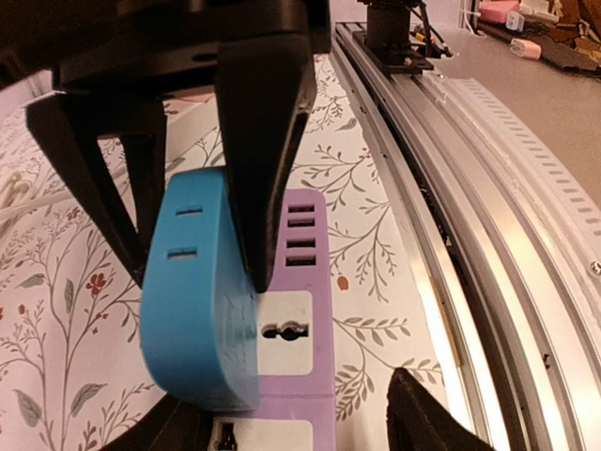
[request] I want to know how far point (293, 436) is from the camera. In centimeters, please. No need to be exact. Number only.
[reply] 8
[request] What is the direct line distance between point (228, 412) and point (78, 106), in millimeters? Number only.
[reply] 108
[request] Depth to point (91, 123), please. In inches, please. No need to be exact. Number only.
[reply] 3
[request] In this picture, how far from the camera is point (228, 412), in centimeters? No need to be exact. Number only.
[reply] 9
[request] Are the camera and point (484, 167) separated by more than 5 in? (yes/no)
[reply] yes
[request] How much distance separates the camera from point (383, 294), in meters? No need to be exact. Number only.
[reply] 0.15
